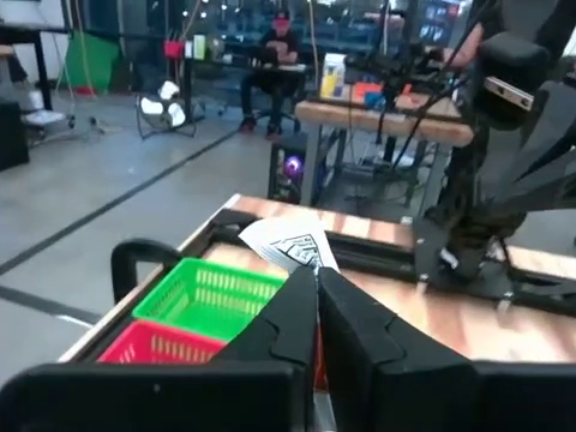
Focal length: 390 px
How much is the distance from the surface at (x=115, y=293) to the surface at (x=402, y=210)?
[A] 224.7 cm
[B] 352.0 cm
A

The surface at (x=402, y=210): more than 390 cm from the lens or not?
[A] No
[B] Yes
A

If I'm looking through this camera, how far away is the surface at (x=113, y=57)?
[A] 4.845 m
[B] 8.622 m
A

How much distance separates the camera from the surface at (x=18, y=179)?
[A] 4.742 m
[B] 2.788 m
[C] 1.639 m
B

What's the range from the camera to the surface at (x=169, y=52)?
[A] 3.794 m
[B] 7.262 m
A

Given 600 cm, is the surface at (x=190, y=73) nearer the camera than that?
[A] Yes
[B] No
A

